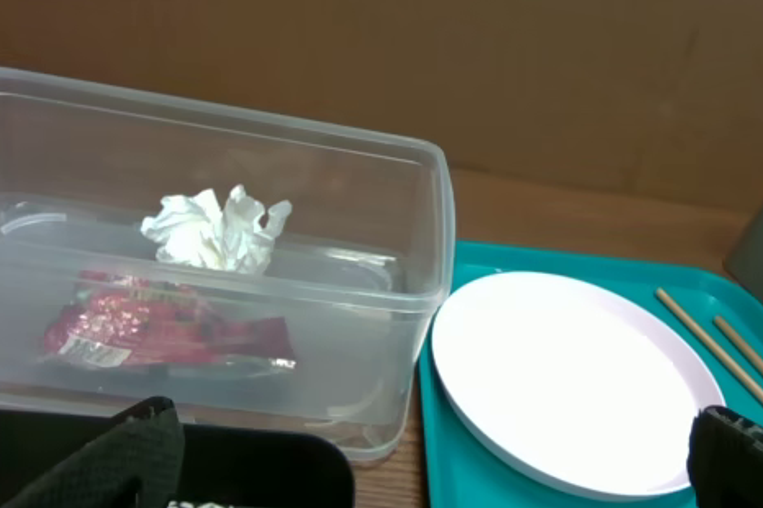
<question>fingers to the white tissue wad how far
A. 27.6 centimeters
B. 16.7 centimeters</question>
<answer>A</answer>
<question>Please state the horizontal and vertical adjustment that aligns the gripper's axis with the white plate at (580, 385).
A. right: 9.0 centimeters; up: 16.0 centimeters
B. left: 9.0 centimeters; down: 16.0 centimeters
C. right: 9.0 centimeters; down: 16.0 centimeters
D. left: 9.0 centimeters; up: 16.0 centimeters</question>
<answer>C</answer>
